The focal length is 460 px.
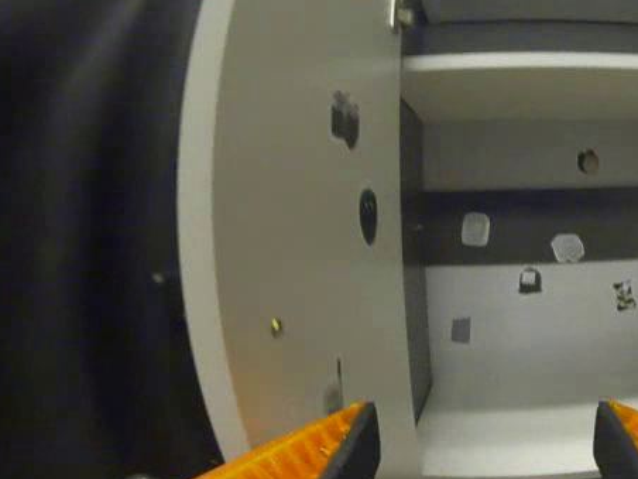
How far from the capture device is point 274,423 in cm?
17.2

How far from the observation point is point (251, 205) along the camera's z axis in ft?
0.568

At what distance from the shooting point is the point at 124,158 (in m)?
0.655

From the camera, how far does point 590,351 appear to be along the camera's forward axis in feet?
1.970

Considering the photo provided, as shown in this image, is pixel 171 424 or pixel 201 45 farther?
pixel 171 424

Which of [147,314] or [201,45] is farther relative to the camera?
[147,314]

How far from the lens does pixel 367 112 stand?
310 millimetres

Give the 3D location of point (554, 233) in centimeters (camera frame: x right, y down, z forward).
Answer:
(34.3, -0.7, 59.8)

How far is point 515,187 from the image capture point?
607mm

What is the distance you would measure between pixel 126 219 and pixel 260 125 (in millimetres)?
548

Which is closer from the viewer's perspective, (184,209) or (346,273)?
(184,209)

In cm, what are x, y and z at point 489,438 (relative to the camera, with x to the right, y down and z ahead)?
(20.2, 30.9, 52.2)

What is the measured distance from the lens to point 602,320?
58.5 centimetres

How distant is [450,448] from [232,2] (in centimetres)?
57.9

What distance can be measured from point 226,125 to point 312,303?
0.107 metres

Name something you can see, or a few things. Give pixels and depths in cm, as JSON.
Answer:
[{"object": "shoe cabinet", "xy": [599, 84], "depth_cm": 36.5}]

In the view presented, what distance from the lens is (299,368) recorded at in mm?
201

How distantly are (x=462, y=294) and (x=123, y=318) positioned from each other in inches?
20.65
